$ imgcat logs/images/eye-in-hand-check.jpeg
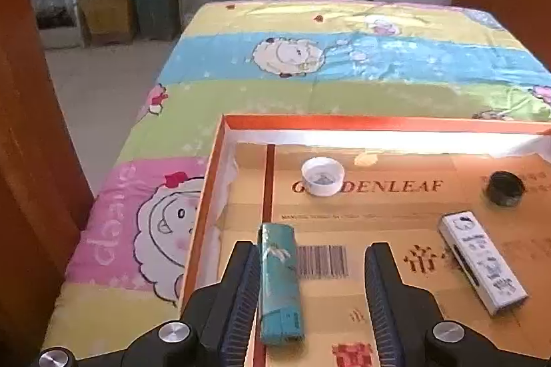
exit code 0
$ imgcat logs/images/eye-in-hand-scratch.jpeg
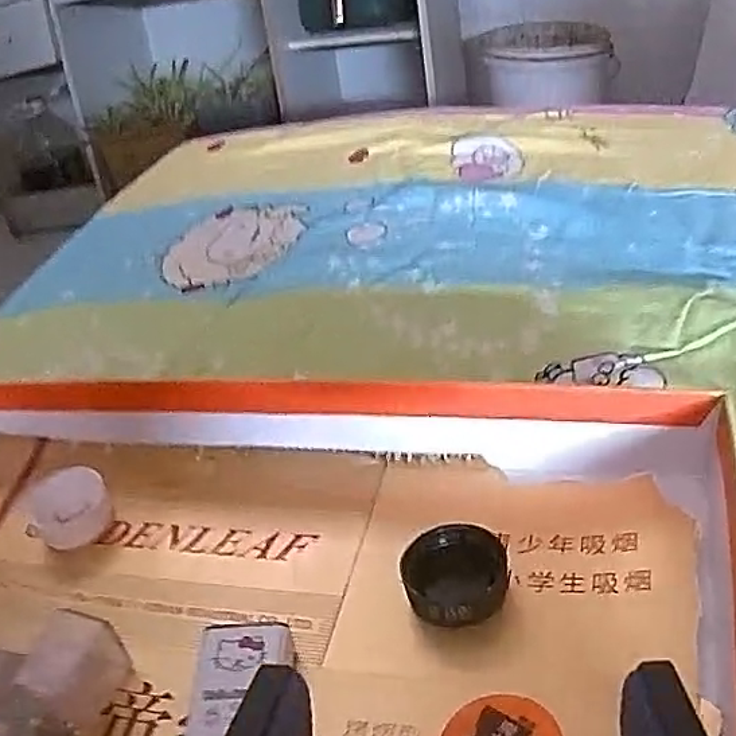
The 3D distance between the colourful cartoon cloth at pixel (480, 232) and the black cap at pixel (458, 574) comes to 0.24 meters.
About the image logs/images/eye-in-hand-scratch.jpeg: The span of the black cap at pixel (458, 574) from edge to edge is 0.03 meters.
